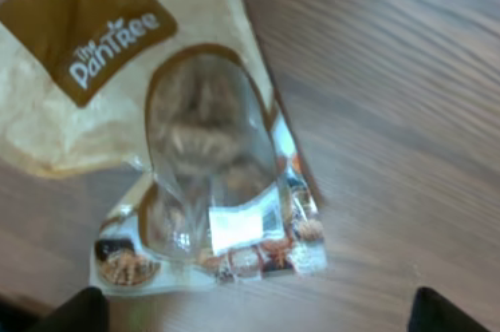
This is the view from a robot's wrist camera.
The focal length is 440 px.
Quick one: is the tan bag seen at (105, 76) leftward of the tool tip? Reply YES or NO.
YES.
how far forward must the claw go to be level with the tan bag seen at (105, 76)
5.7 inches.
